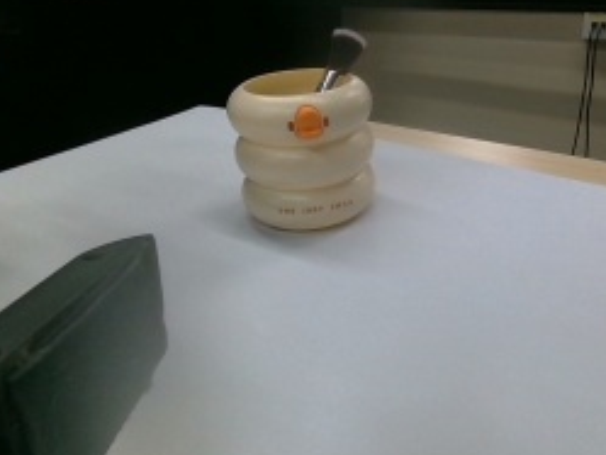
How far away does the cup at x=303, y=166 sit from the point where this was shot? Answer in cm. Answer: 35.5cm or so.
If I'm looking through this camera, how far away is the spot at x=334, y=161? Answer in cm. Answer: I'd estimate 35.8cm.
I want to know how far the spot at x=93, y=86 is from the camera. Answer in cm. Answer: Maybe 132.6cm.
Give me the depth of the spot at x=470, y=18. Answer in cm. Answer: Depth: 146.7cm.
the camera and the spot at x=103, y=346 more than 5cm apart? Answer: yes
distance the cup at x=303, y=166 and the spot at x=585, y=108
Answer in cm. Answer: About 128.9cm, straight-line.
